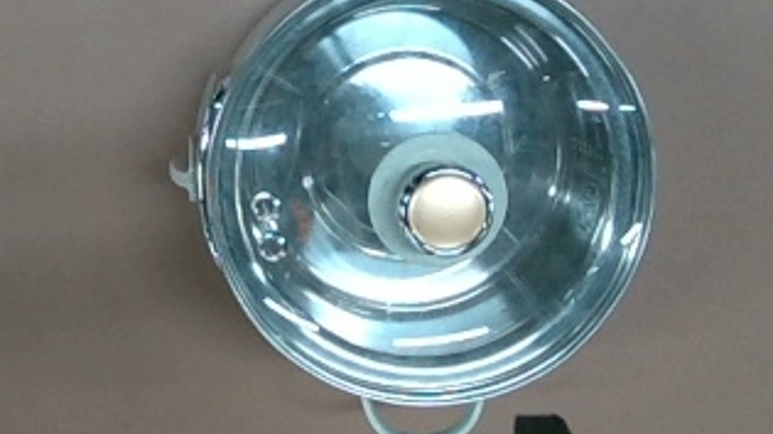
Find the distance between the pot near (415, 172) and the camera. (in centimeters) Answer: about 47.3 centimeters
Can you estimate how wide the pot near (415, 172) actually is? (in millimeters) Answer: about 253 millimeters
